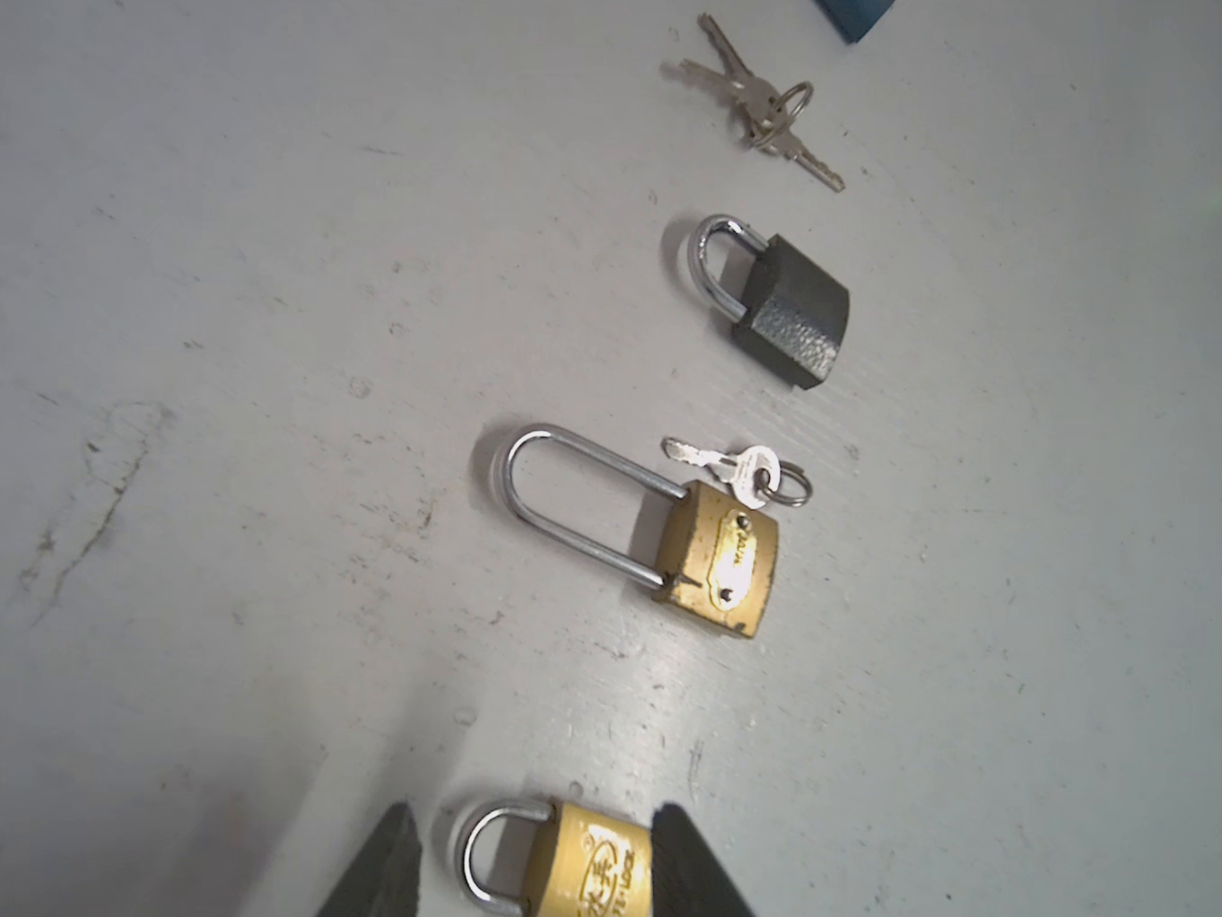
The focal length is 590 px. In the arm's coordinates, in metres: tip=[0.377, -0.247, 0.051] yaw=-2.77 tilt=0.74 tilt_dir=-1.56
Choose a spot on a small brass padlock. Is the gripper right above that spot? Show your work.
Small brass padlock: pixel (568, 878)
Going straight down, the gripper lands at: (474, 790)
Offset right in the image ~ 0.017 m
Offset up in the image ~ -0.014 m
Image right, in the arm's axes = (cos(yaw), sin(yaw)) = (cos(-2.77), sin(-2.77)) = (-0.932, -0.363)
Image up, in the arm's axes = (-sin(yaw), cos(yaw)) = (0.363, -0.932)
Move = offset right * image right + offset up * image up = 0.017 * (-0.932, -0.363) + (-0.014) * (0.363, -0.932) = (-0.021, 0.007) m
New position = tip + move = (0.377, -0.247) + (-0.021, 0.007) = (0.356, -0.240) m
Distance to move = sqrt((-0.021)**2 + 0.007**2) = 0.022 m
Lined up (within 0.02 m)? 0.022 >= 0.02, so no
